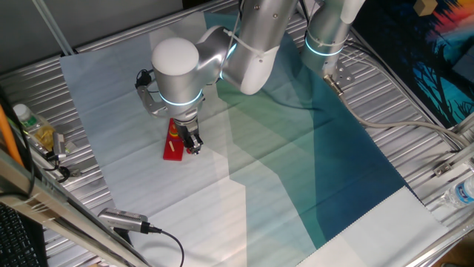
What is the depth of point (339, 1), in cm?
90.0
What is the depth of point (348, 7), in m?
0.903
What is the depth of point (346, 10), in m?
0.913
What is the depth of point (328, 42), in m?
1.039
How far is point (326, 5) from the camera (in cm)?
94.5
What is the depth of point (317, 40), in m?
1.049
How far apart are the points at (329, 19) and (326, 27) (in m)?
0.028
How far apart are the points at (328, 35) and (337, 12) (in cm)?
9.1
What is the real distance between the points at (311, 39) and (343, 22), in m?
0.123
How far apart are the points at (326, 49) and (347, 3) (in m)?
0.192
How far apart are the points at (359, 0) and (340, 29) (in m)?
0.103
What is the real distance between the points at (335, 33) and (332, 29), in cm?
2.0
